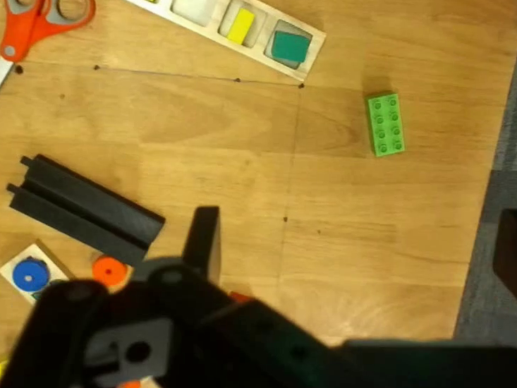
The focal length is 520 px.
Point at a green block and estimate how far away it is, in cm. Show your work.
Position in the image: (388, 142)
Edges: (381, 95), (389, 153)
Size in the image = √((389 − 381)² + (153 − 95)²) = 59 px
True size ≈ 6.4 cm
Depth = focal length × true size / size in the image = 520 × 6.4 / 59 = 56.4 cm
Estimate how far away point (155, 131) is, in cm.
55.2
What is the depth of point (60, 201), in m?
0.56
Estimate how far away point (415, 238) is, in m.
0.60
